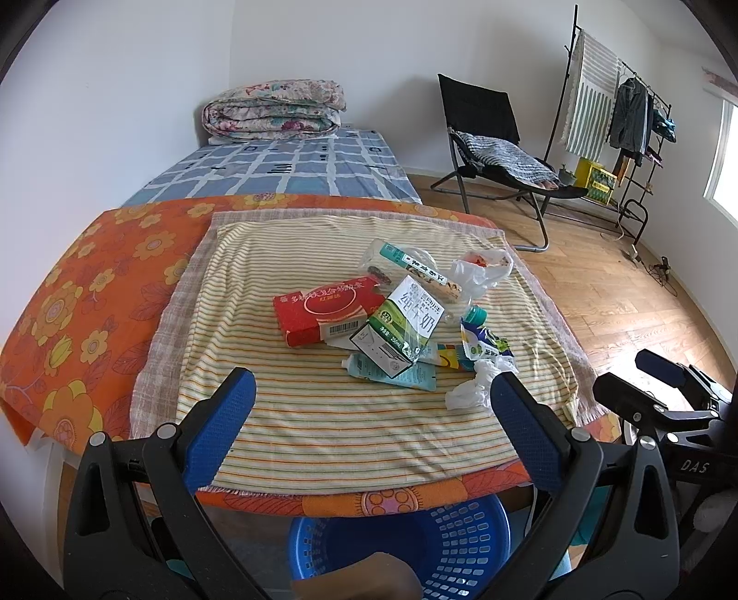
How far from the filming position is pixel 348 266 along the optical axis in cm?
44.2

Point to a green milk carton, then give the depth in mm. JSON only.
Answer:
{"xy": [401, 330], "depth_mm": 280}

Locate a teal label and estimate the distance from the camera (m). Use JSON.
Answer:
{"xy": [406, 263], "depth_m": 0.358}

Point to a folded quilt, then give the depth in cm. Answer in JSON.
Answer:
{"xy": [277, 111], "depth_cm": 113.8}

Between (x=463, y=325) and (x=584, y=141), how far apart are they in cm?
197.6

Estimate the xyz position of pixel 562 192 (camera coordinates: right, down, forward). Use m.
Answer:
(0.898, -0.462, 1.047)

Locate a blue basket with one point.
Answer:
[406,545]

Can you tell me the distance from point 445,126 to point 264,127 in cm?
117.3

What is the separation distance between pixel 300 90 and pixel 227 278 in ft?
3.80

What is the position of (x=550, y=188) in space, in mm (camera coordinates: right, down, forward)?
(839, -483, 1070)

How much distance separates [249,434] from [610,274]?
1.90 m

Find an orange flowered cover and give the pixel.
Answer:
(69,323)

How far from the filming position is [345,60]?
1.33 m

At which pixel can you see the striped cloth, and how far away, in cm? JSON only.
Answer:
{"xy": [295, 416], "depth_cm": 26.0}

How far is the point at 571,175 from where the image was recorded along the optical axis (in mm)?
1508

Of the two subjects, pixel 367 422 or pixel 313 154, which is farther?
pixel 313 154

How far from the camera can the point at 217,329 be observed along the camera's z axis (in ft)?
1.01

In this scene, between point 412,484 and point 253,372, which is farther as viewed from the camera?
point 253,372

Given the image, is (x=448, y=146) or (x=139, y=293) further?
(x=448, y=146)

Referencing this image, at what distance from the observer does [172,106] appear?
0.80m

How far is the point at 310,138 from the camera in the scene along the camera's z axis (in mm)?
1257

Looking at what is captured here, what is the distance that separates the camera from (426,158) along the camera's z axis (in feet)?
5.87

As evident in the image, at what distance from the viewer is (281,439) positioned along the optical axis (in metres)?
0.24
